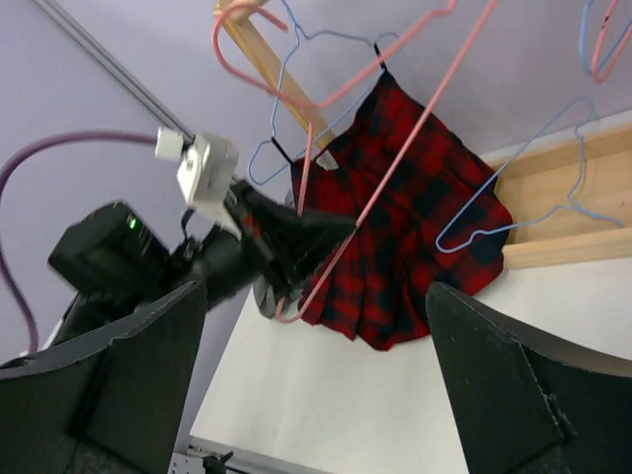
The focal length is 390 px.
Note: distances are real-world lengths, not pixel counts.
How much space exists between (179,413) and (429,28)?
768 millimetres

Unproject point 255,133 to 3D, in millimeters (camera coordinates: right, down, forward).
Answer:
(-173, -288, 1034)

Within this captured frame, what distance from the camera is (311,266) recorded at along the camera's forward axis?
0.368 metres

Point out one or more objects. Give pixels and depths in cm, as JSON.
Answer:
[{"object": "skirt", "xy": [395, 227], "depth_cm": 70.6}, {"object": "dark hook", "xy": [376, 47], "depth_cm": 74.3}]

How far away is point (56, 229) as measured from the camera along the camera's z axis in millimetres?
820

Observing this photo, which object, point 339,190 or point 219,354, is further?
point 219,354

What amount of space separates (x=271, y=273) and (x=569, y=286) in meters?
0.502

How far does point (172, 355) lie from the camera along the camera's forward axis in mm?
116

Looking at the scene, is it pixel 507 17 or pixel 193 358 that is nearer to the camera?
pixel 193 358

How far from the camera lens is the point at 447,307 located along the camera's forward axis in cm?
12.8

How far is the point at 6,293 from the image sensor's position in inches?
28.99

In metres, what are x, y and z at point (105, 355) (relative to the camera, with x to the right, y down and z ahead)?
(-0.046, 0.024, 0.081)

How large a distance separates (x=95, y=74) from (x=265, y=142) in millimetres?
439

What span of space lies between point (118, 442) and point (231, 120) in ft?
3.347

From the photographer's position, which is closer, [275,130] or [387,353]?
[387,353]

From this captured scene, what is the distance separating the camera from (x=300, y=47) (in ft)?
2.627

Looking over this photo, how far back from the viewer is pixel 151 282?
0.975 ft

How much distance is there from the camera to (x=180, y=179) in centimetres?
29.1
